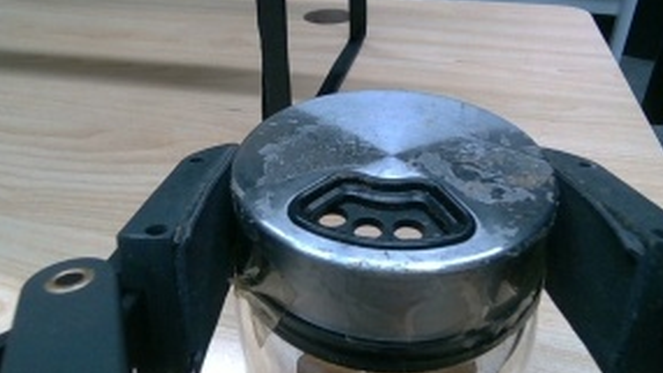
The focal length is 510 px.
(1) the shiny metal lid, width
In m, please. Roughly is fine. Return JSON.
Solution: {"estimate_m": 0.05}
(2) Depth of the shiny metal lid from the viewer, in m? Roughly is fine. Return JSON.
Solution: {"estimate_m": 0.08}
